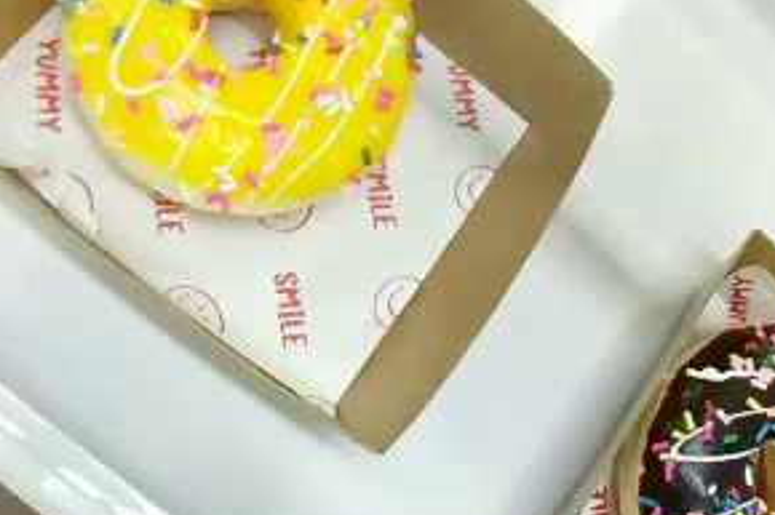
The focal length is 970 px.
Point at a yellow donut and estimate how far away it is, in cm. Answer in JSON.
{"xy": [263, 137], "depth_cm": 22.8}
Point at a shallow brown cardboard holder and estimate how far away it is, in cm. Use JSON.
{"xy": [471, 12], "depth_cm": 26.4}
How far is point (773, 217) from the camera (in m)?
0.306
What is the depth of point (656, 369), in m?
0.261
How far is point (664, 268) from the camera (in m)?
0.289
